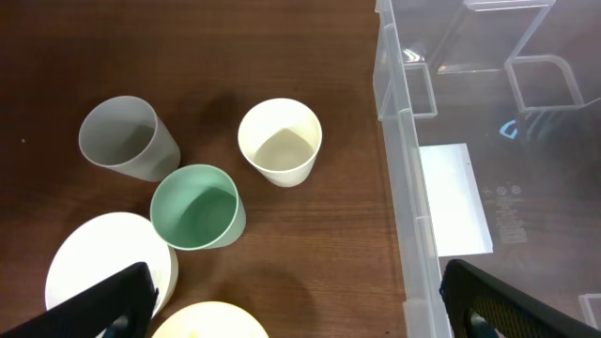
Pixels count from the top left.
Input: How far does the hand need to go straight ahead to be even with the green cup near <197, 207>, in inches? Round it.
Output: About 8 inches.
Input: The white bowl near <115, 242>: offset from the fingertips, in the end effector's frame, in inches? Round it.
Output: 8 inches to the left, 6 inches down, 7 inches forward.
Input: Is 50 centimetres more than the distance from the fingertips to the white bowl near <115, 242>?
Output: Yes.
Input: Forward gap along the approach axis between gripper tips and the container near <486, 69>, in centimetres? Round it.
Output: About 34 centimetres.
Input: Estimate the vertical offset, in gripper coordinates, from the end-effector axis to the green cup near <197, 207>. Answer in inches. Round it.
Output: 4 inches down.
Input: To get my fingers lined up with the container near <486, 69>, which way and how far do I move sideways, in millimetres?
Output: 238 millimetres to the right.
